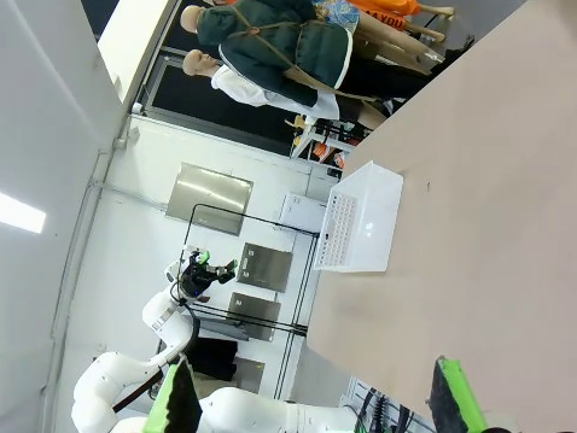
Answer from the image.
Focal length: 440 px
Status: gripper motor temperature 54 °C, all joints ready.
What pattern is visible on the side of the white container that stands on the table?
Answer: A grid of small openings
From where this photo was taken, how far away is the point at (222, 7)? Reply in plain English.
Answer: Estimated at 2.03 m.
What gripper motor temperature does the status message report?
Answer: 54 °C
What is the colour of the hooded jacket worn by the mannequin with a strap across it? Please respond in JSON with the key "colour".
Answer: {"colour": "dark green"}
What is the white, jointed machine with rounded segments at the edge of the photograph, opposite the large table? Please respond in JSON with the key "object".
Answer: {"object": "robot arm"}
